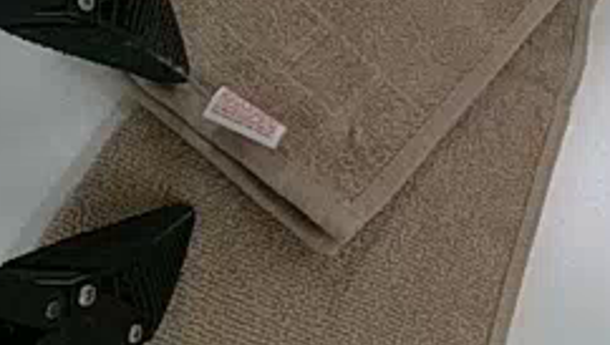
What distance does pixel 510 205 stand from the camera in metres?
0.228

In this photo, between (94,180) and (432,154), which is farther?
(432,154)

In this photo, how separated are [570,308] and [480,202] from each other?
0.063 meters

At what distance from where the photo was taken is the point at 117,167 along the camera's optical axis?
0.662 ft

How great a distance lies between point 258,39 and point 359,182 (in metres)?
0.067

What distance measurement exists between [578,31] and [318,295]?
0.178 meters

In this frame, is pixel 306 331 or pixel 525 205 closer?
pixel 306 331

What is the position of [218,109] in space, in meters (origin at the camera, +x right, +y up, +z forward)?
(-0.029, 0.022, 0.190)

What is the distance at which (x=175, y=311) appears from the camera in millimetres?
192

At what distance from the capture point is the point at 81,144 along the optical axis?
0.675ft

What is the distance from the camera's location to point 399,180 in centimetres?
20.4

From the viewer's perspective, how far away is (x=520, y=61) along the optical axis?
243 millimetres

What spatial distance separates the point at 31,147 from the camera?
20.2 cm

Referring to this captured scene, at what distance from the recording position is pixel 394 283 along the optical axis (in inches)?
8.23

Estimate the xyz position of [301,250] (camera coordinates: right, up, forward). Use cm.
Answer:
(-0.1, -2.9, 20.6)

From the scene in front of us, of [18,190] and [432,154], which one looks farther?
[432,154]

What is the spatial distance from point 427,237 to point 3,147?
0.509 feet

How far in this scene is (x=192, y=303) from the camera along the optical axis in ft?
0.635

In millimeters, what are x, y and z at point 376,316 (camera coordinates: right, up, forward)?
(27, -53, 205)

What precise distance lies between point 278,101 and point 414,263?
0.267 feet

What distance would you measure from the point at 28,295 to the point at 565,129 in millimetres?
231
